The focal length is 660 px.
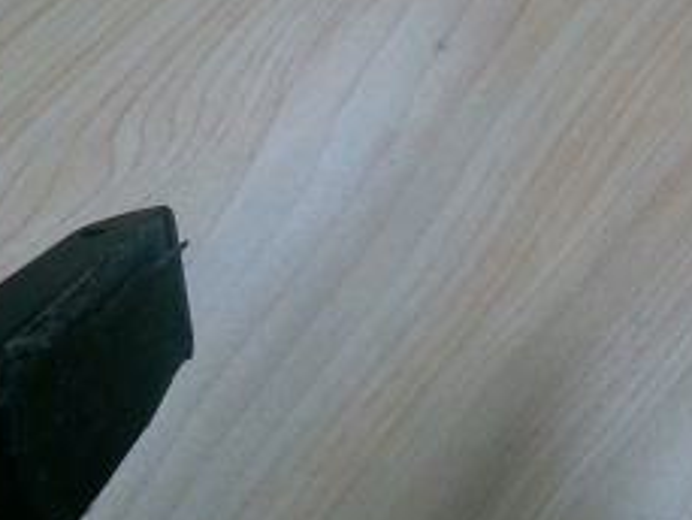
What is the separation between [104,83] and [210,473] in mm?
111

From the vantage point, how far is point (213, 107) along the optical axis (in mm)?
186

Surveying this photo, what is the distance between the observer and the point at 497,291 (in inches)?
6.25

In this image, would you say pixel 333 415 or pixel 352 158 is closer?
pixel 333 415

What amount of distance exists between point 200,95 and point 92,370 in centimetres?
12.8

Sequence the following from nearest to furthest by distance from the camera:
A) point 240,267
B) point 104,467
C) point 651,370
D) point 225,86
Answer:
point 104,467
point 651,370
point 240,267
point 225,86

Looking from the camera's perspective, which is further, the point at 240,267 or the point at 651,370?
the point at 240,267

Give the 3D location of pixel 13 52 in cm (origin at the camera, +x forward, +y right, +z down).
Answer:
(19.9, -9.2, -5.9)

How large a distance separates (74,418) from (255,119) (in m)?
0.12

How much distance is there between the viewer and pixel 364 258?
166 millimetres

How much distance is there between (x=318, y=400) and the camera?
15.4 centimetres

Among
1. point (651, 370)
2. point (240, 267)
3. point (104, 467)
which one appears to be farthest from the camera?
point (240, 267)

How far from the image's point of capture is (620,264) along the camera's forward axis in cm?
15.8

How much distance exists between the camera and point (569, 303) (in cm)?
15.5

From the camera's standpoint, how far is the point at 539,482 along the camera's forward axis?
0.467 feet

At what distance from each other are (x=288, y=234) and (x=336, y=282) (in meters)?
0.02

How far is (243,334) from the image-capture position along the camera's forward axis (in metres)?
0.16

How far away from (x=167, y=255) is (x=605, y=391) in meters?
0.11

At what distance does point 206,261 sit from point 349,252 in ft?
0.12

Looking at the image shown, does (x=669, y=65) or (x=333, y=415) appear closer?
(x=333, y=415)

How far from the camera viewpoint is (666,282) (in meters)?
0.15

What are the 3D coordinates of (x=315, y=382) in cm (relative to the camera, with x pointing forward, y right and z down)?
(15.6, -0.6, 2.8)

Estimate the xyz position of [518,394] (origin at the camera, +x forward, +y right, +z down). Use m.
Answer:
(0.149, 0.040, 0.031)
